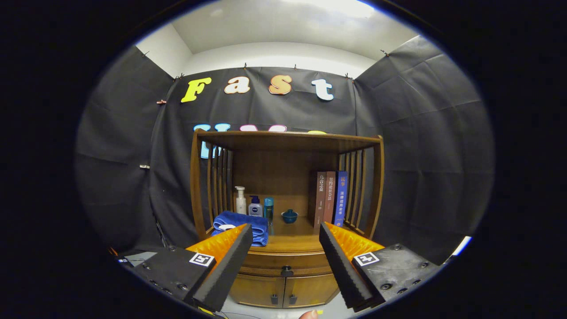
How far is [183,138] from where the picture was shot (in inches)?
37.07

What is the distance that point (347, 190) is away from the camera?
0.553m

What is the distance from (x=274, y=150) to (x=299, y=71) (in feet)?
3.582

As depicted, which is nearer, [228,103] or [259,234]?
[259,234]

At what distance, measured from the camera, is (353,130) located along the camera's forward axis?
1.104 meters

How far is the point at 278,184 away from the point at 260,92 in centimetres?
90.8

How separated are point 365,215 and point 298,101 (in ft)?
3.776

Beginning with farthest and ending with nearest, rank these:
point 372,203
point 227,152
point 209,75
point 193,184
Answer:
1. point 209,75
2. point 227,152
3. point 372,203
4. point 193,184

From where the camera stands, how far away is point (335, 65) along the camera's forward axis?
1207mm

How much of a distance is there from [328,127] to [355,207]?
80.7 centimetres

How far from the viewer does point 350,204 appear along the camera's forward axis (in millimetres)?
542

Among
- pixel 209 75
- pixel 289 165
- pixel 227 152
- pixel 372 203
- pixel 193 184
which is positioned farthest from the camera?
pixel 209 75

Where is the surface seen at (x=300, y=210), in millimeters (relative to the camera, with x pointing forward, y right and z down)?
(680, 65, 255)

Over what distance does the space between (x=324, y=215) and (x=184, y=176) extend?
1025mm

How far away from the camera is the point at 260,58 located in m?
1.117

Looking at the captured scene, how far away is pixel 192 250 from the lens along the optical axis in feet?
0.230

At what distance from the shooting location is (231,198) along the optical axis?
0.624 m

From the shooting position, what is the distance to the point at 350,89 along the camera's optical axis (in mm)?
1142

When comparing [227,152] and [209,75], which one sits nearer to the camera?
[227,152]

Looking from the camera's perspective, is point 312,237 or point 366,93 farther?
point 366,93

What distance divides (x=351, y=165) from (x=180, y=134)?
4.077 feet

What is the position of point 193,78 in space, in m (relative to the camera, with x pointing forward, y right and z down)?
(0.979, -0.958, -1.019)

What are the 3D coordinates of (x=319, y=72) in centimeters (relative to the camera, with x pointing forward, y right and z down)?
(114.9, 33.0, -107.5)
